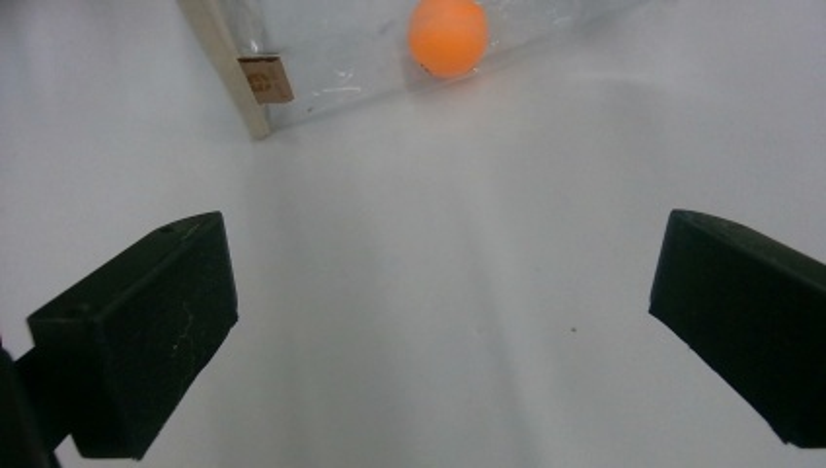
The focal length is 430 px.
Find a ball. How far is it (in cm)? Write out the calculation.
Pixel: (447, 36)
Edge pixels: (408, 39), (488, 39)
Apparent size = 488 − 408 = 80 px
Actual size ≈ 3.9 cm
Distance from the camera = focal length × actual size / apparent size = 430 × 3.9 / 80 = 21.0 cm
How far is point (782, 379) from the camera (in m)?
0.066
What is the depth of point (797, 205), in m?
0.213
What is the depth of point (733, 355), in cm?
7.3
